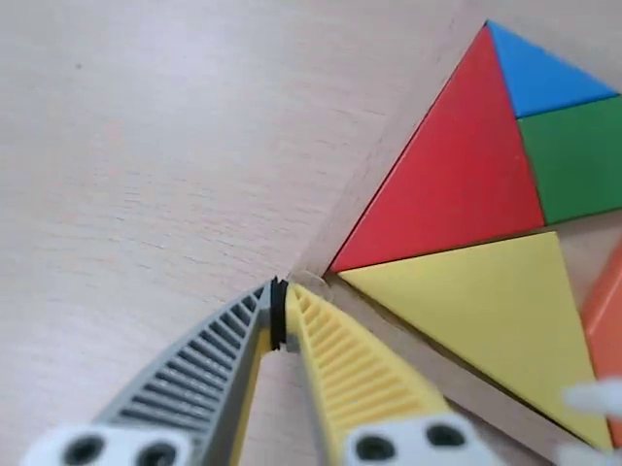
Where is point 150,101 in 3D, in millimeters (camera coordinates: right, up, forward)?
(-51, 43, 150)

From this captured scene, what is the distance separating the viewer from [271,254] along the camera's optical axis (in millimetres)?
143

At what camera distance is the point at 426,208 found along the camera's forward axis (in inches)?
5.42

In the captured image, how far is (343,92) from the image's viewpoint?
15.0 cm

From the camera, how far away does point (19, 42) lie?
154mm

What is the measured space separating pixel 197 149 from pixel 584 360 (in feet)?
0.448

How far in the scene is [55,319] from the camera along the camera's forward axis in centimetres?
14.2

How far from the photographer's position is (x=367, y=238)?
0.138 metres

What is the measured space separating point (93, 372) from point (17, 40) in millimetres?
117

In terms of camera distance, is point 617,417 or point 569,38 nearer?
point 617,417

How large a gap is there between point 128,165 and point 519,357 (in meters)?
0.137

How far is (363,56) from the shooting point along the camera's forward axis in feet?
0.497

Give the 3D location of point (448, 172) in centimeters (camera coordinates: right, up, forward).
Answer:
(4.6, 1.7, 13.9)

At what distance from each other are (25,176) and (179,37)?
70 mm

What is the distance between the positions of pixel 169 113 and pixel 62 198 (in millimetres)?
45

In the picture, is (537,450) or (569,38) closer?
(537,450)

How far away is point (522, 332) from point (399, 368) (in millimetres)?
60

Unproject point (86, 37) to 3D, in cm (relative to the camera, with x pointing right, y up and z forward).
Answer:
(-7.4, 6.6, 15.3)

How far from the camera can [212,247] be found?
0.144 meters

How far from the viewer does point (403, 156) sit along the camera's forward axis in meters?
0.141
